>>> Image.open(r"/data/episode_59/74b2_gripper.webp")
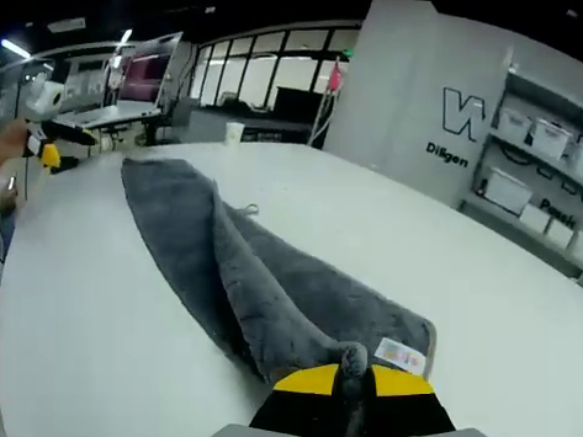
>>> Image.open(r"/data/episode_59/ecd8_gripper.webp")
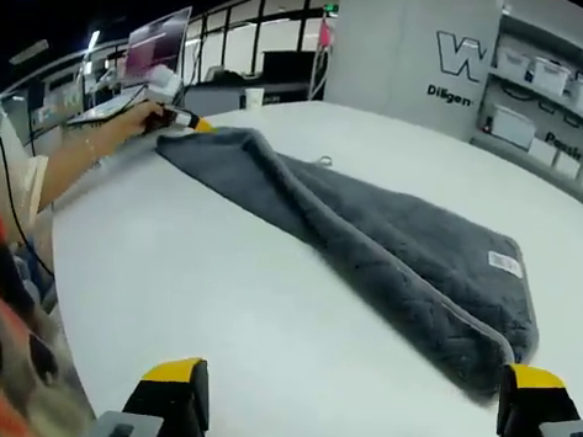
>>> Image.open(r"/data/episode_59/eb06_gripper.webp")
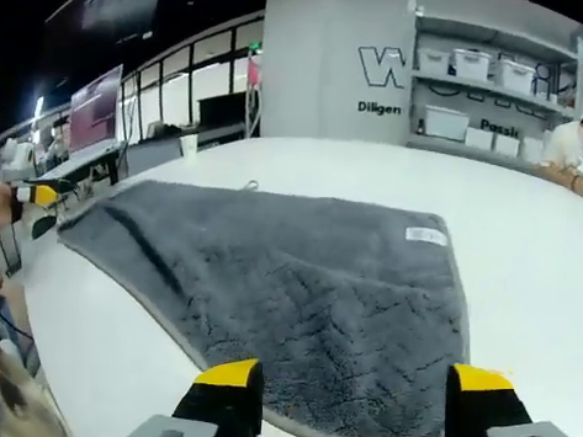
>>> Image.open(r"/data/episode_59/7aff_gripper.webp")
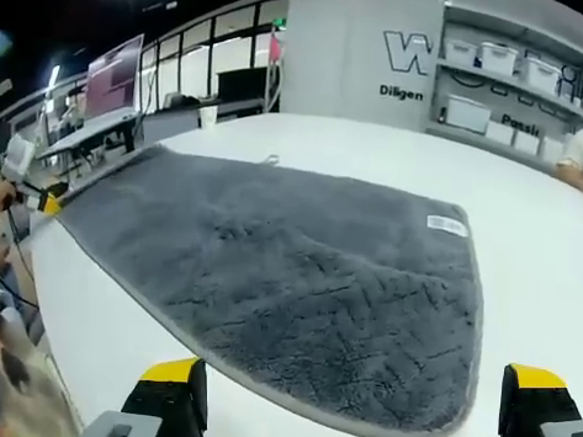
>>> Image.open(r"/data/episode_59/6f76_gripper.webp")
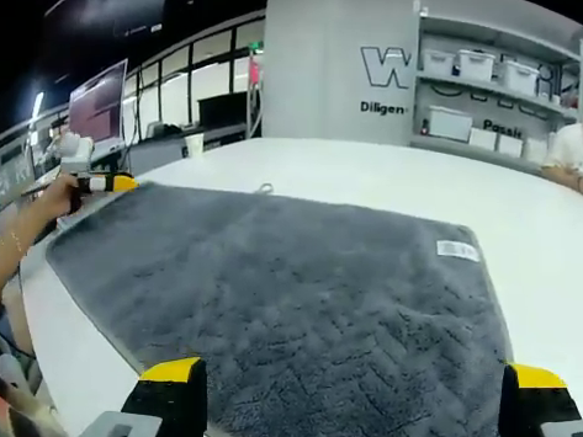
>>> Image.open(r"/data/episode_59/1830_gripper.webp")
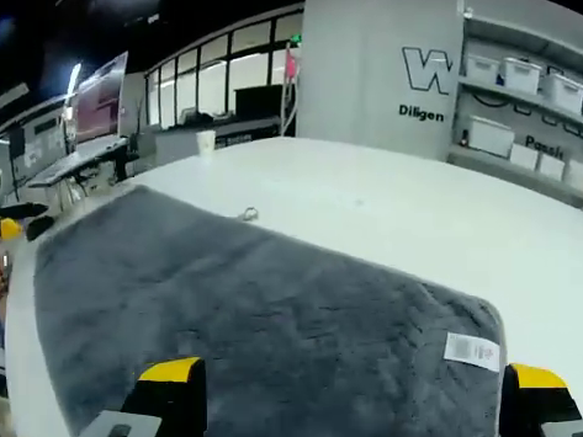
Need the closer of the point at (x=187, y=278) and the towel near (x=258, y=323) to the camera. the towel near (x=258, y=323)
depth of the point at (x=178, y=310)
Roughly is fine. 0.2 m
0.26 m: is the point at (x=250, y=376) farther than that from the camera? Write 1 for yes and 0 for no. 0
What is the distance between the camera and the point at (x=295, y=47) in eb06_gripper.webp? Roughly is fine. 2.5 m
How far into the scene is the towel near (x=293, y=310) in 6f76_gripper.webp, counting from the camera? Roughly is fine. 0.2 m
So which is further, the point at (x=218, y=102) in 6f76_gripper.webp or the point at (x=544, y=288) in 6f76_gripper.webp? the point at (x=218, y=102) in 6f76_gripper.webp
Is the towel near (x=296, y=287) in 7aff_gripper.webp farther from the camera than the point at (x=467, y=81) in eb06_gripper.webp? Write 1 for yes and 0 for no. 0
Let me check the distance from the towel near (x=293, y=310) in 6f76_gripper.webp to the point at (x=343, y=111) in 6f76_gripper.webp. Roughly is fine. 2.8 m
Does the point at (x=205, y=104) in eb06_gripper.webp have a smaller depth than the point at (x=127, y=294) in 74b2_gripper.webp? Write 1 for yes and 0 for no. 0
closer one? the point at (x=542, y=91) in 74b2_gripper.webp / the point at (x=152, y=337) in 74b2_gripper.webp the point at (x=152, y=337) in 74b2_gripper.webp
